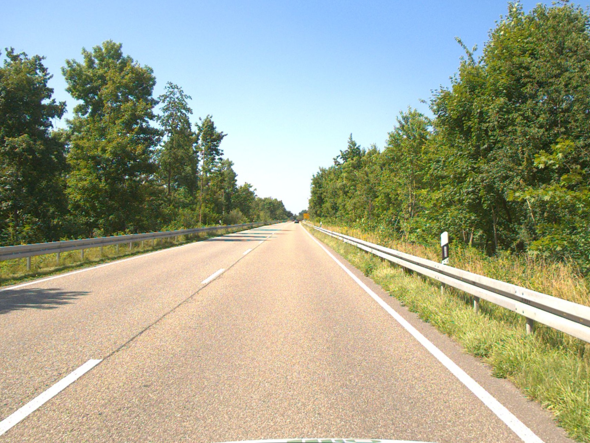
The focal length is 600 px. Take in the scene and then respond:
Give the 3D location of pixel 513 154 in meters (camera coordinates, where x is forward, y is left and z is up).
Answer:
(19.24, -7.09, 2.08)

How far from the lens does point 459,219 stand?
24.9 m

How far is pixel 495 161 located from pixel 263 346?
47.7 ft

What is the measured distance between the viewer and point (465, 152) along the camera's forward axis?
22362 millimetres

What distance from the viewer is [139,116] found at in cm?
3956

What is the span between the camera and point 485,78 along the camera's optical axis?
2276 centimetres

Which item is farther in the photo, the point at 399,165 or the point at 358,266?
the point at 399,165

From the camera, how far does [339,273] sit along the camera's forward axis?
56.3 feet

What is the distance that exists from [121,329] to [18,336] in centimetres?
129

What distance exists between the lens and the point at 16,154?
28988mm

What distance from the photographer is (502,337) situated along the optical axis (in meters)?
6.76

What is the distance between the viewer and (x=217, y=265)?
19.4 m

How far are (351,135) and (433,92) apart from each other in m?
45.2

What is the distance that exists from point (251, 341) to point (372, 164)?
1969 inches

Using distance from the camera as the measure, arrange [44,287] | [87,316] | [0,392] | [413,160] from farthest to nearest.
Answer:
[413,160] > [44,287] > [87,316] > [0,392]

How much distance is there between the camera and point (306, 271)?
17.7 meters

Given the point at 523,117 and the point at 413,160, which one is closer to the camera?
the point at 523,117

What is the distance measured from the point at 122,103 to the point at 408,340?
38.0 meters

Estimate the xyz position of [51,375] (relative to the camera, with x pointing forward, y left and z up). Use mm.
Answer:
(5892, 2391, -1441)

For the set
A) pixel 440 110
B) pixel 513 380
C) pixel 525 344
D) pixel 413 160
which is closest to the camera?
pixel 513 380

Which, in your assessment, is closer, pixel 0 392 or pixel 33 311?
pixel 0 392

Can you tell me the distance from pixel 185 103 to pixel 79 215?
77.4 ft

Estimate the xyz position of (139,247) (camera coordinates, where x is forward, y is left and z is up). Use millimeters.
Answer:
(27440, 7119, -1154)
